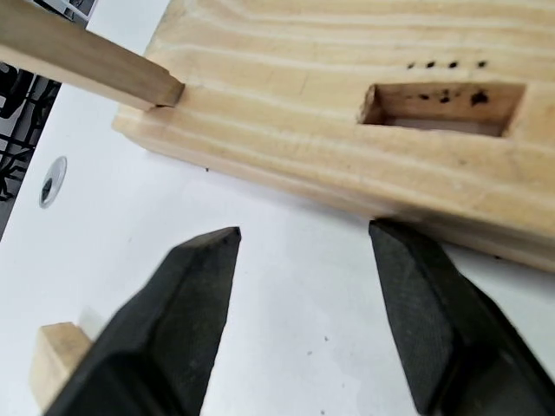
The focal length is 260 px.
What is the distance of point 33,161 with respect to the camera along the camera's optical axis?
34.8 centimetres

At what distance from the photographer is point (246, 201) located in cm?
14.3

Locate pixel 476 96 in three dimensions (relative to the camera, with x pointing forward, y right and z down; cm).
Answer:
(7.3, 5.3, -3.5)

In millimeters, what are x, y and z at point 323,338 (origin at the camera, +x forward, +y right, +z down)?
(106, 15, 47)

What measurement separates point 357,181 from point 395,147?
0.045 feet

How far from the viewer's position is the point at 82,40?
0.362 feet

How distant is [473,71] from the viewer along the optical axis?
71mm

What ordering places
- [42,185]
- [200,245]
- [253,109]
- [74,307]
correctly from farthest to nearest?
[42,185], [74,307], [253,109], [200,245]

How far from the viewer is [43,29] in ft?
0.332

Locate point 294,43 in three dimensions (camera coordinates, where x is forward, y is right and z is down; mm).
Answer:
(107, 3, -73)

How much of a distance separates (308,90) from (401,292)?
0.249 feet

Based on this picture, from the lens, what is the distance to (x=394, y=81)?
8.1 cm

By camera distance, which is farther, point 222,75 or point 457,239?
point 222,75

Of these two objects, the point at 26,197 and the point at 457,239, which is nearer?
the point at 457,239

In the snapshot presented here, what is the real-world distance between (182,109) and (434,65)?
0.115 meters

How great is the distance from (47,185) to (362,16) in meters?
0.371

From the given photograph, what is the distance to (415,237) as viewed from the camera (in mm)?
71

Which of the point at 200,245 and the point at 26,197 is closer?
the point at 200,245

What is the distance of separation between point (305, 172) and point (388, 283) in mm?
43

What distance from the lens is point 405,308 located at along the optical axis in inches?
2.69

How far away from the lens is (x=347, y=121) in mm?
85

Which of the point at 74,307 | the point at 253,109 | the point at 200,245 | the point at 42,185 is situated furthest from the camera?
the point at 42,185

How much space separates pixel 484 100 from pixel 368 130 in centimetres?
3.1
